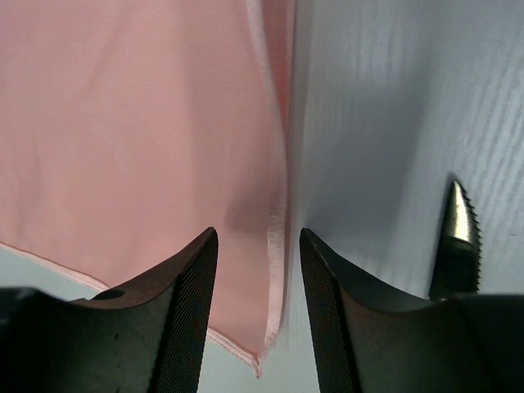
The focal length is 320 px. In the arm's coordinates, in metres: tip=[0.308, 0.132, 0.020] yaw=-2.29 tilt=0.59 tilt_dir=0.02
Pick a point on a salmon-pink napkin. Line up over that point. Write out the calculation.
Salmon-pink napkin: at (144, 106)
Spot straight below the gripper: (265, 225)
Offset right in the image ≈ -0.065 m
Offset up in the image ≈ 0.052 m
Image right, in the arm's axes = (cos(yaw), sin(yaw)) = (cos(-2.29), sin(-2.29)) = (-0.659, -0.752)
Image up, in the arm's axes = (-sin(yaw), cos(yaw)) = (0.752, -0.659)
Move = offset right · image right + offset up · image up = -0.065 · (-0.659, -0.752) + 0.052 · (0.752, -0.659) = (0.082, 0.015) m
Target = tip + move = (0.308, 0.132) + (0.082, 0.015) = (0.390, 0.147) m
Distance to move = √(0.082² + 0.015²) = 0.083 m
Lined up to begin with (within 0.02 m)? 0.083 ≥ 0.02, so no
